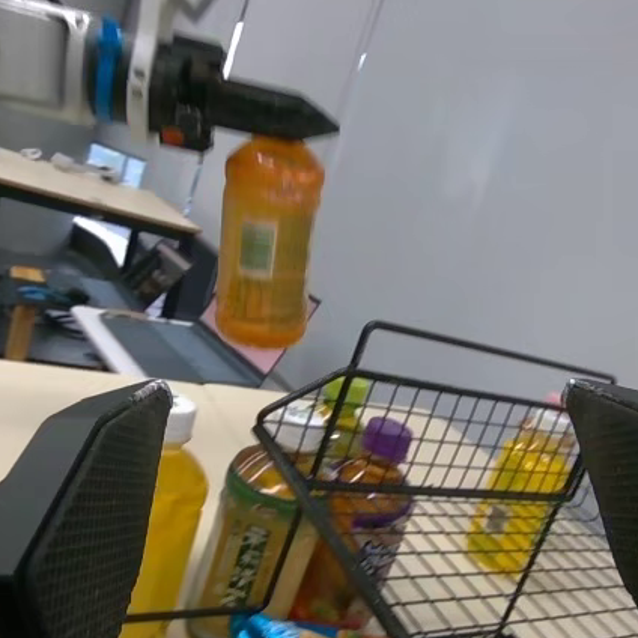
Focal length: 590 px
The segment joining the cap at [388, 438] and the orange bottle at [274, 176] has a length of 167 mm.
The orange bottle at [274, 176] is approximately 48 mm in width.
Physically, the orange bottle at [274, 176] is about 118 mm in length.
